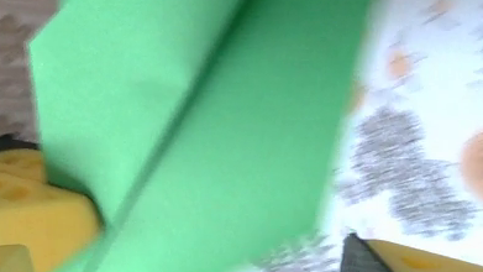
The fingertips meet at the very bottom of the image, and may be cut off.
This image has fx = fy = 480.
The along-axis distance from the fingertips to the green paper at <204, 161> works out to 5 centimetres.
